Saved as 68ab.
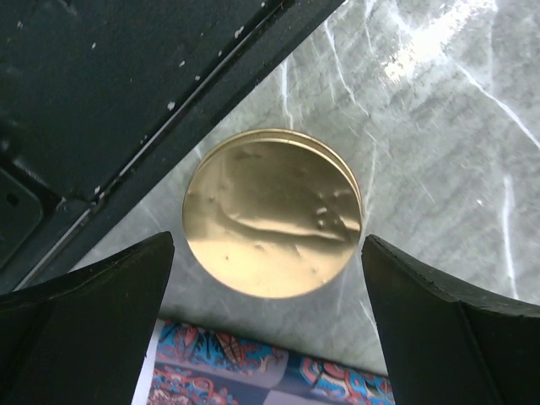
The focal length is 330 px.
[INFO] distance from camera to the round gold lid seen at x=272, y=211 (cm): 14.0
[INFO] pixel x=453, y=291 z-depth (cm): 8.2
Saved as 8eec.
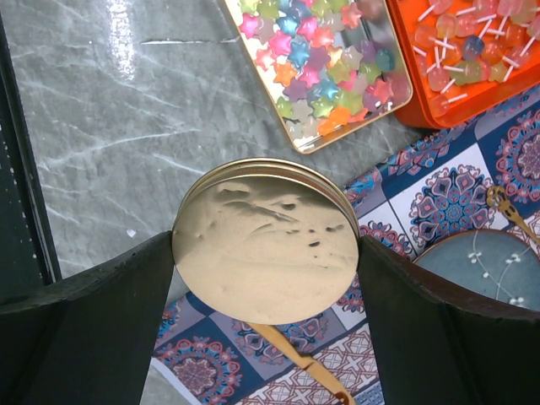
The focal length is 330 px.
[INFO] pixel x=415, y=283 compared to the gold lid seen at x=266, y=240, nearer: pixel x=415, y=283
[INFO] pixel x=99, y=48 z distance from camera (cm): 28.2
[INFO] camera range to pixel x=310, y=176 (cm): 13.0
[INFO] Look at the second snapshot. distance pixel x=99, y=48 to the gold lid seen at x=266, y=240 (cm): 25.6
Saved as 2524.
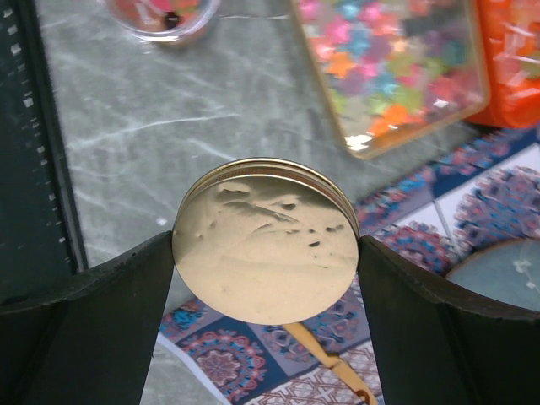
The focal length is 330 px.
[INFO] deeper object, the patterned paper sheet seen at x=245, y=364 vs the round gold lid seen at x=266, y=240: patterned paper sheet
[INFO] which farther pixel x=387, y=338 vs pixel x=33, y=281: pixel x=33, y=281
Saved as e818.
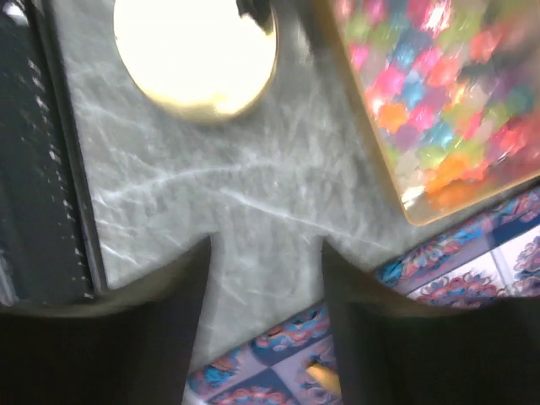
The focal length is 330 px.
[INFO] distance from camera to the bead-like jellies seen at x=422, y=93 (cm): 24.2
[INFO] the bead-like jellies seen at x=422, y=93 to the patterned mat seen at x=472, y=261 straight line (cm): 16.2
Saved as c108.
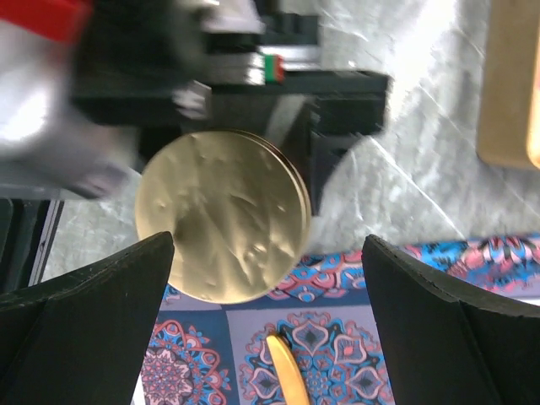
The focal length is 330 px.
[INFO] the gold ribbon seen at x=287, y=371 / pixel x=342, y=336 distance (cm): 4.7
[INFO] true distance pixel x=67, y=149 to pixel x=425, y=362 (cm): 9.2
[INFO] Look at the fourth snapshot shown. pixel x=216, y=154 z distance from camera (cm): 25.7
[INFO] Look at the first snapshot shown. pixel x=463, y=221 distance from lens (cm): 15.9
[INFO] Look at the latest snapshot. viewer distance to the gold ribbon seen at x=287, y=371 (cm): 23.1
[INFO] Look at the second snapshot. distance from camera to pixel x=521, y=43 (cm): 32.9
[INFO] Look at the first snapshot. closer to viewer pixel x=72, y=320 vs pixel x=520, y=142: pixel x=72, y=320
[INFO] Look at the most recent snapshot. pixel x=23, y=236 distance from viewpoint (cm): 24.5
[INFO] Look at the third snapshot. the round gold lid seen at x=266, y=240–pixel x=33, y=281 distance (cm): 29.5
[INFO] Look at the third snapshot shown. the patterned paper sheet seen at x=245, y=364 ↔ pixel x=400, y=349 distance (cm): 31.9
